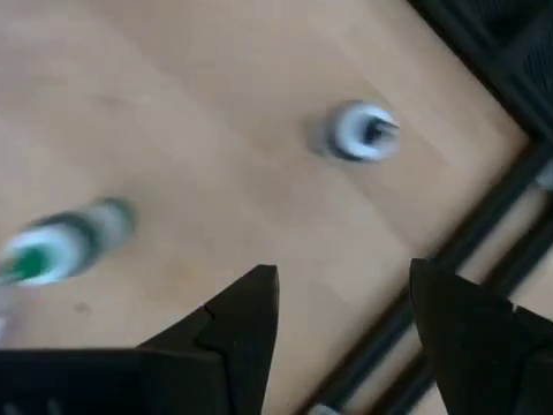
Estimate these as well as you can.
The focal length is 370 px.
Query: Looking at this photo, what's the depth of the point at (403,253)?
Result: I'd estimate 29 cm.
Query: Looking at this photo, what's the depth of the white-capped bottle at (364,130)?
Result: I'd estimate 19 cm.
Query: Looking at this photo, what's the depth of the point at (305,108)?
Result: I'd estimate 27 cm.
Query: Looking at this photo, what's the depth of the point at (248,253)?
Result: I'd estimate 28 cm.
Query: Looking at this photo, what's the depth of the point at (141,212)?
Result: I'd estimate 28 cm.
